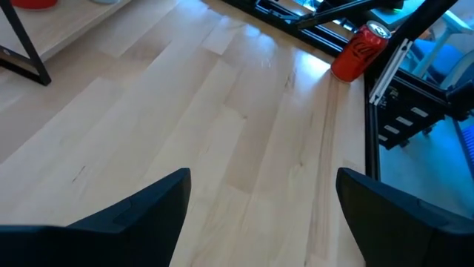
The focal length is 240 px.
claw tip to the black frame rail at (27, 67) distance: 0.36 m
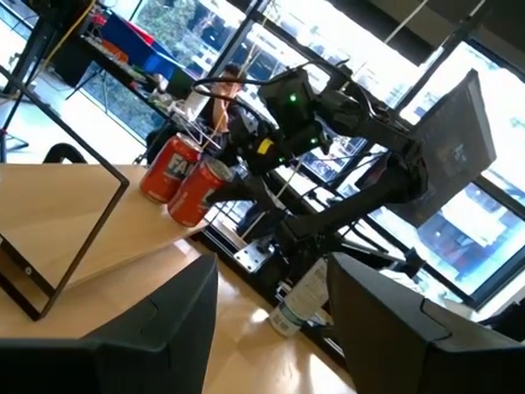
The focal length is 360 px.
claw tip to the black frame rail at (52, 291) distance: 0.31 m
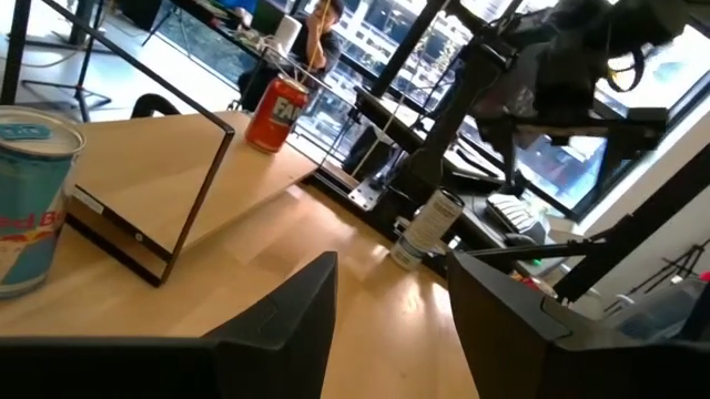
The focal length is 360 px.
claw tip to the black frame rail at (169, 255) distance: 0.28 m
